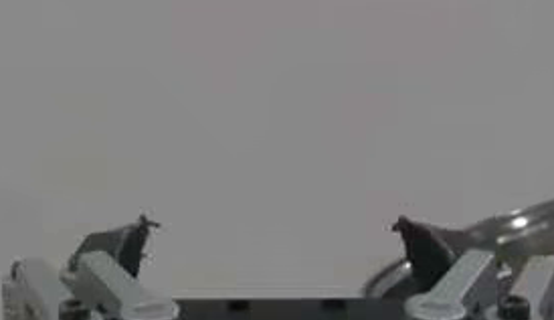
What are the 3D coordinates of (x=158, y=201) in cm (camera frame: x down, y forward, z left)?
(3.4, 56.0, 10.0)

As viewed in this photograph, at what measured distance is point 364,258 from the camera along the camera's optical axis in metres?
0.61

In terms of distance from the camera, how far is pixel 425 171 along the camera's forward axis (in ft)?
2.04

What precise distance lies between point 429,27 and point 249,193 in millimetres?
227

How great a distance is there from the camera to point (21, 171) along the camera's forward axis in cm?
53.2

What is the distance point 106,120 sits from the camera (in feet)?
1.80

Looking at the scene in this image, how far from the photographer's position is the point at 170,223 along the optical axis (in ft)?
1.85

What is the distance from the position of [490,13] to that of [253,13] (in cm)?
22.9

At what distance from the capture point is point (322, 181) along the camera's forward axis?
596 mm

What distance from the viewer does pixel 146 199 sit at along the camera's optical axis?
1.829ft

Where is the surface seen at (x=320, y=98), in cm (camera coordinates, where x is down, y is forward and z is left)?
(-5.6, 59.3, -3.7)

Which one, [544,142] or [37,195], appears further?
[544,142]

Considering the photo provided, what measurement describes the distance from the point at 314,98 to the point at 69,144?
0.701 feet

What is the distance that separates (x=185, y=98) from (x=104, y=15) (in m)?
0.10

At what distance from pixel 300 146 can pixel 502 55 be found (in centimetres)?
21.6

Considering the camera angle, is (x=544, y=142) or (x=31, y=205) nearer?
(x=31, y=205)

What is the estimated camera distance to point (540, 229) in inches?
18.81

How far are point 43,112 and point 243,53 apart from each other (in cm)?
17.5

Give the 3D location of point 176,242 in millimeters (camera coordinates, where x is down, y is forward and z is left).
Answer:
(67, 565, 85)

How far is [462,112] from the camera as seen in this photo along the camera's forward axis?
0.63 m
